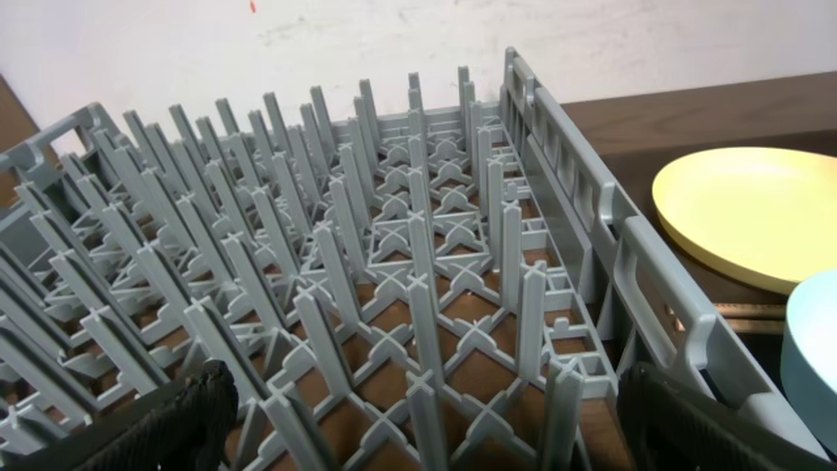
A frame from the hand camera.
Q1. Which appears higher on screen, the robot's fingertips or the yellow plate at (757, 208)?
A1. In the photo, the yellow plate at (757, 208) appears higher than the robot's fingertips.

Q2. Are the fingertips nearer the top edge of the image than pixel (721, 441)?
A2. Yes.

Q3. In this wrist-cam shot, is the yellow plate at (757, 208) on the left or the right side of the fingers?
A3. To center on the yellow plate at (757, 208), the arm must translate right.

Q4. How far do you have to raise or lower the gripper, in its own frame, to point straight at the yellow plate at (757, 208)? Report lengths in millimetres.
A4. For the arm to point straight at the yellow plate at (757, 208), its up/down shift in the gripper's own frame is 59 millimetres down.

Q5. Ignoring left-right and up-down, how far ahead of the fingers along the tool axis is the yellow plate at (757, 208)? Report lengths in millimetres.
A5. The along-axis distance from the fingertips to the yellow plate at (757, 208) works out to 249 millimetres.

